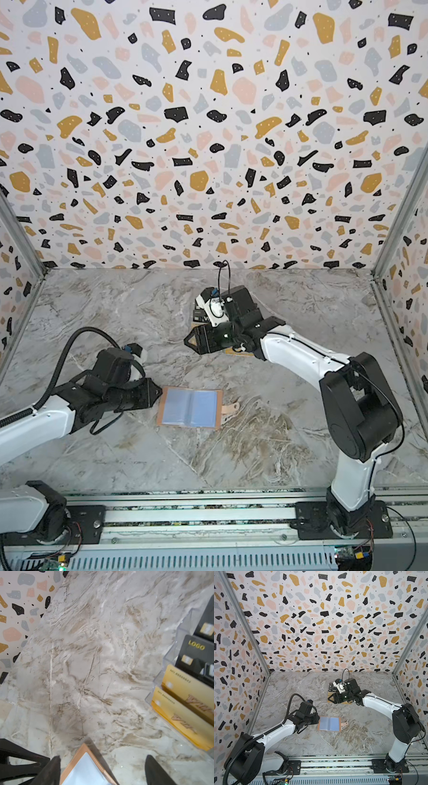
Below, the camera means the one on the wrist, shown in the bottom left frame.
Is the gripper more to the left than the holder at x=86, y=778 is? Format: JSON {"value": false}
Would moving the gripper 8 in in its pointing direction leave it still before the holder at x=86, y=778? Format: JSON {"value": false}
